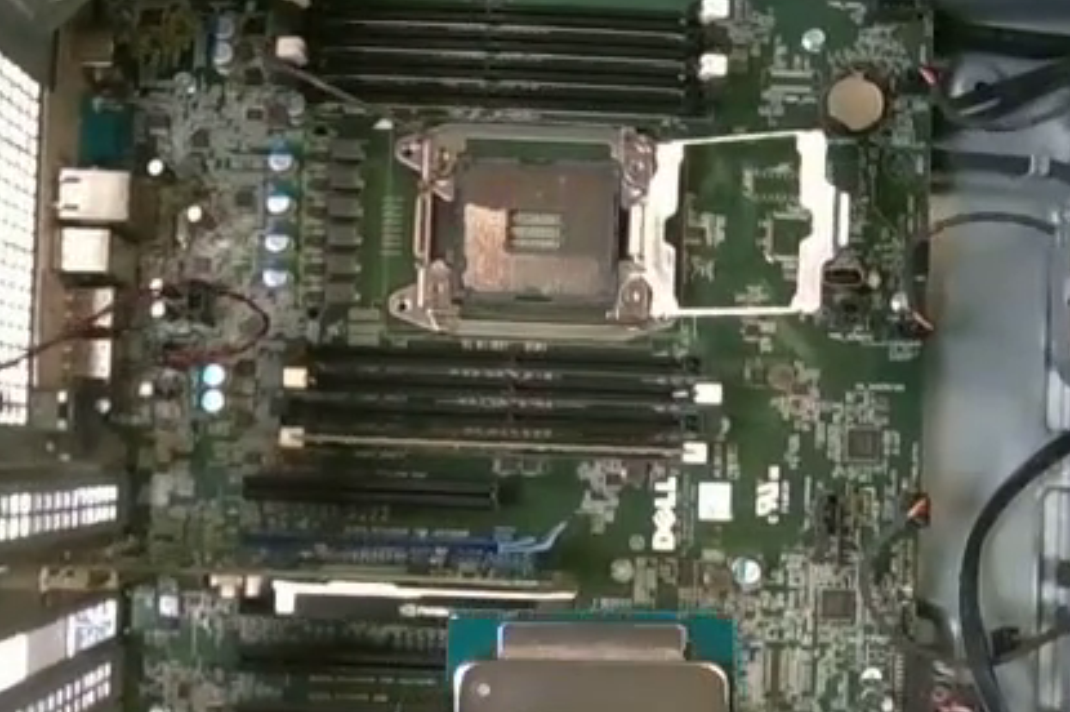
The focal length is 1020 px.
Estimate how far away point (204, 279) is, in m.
0.366
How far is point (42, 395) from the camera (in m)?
0.338
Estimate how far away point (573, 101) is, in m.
0.368
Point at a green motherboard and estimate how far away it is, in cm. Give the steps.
Location: (529, 277)
Edge pixels: (132, 404), (919, 418)
Span in pixels = √((919 - 132)² + (418 - 404)²) = 787 px
True span ≈ 28.6 cm
Depth = focal length · true span / span in pixels = 1020 · 28.6 / 787 = 37.1 cm
